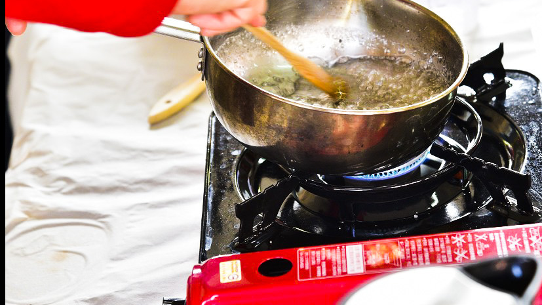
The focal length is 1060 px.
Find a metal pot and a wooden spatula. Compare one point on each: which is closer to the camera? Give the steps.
Metal pot: pixel (326, 125), depth ≈ 74.9 cm
Wooden spatula: pixel (304, 65), depth ≈ 84.2 cm
Comparison: 74.9 < 84.2
Answer: metal pot
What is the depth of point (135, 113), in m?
1.041
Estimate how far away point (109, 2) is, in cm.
71.0
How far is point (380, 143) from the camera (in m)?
0.763
